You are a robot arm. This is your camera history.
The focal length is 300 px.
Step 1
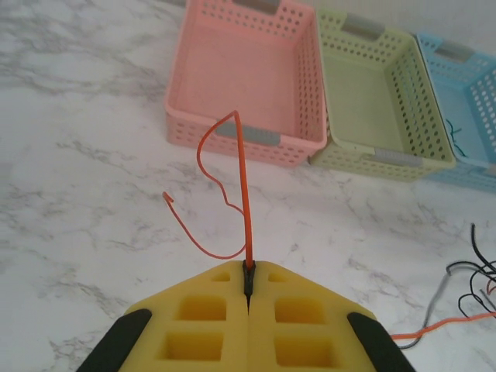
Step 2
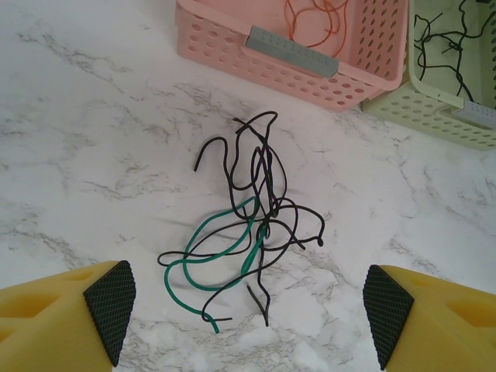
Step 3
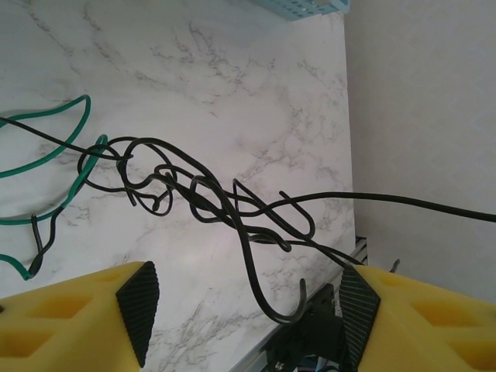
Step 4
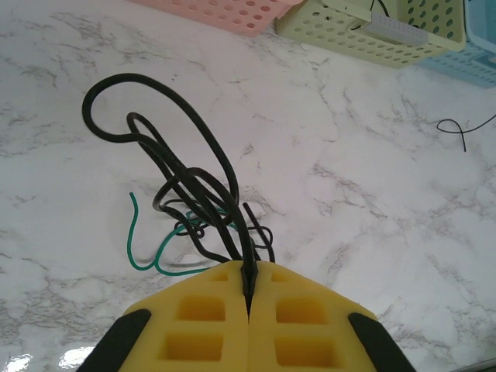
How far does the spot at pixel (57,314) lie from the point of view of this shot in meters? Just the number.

0.233

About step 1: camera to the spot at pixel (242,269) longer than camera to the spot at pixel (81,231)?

no

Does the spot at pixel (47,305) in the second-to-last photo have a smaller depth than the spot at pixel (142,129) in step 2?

yes

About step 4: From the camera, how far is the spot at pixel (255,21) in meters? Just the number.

0.289

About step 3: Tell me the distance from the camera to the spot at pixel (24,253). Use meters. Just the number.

0.188

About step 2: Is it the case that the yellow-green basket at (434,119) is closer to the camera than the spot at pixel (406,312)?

no

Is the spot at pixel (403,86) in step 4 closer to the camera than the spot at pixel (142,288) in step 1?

no

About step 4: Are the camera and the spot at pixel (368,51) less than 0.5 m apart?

yes

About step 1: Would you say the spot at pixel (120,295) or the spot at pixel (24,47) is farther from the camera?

spot at pixel (24,47)

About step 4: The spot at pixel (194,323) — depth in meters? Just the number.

0.061

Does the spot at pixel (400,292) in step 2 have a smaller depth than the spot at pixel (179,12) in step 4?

yes

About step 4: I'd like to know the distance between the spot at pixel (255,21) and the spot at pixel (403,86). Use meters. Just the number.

0.241

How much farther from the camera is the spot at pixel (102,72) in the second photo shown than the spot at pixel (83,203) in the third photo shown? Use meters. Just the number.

0.064

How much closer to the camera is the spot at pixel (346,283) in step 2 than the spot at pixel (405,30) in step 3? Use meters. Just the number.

0.282

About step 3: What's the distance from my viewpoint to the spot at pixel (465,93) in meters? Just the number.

0.548

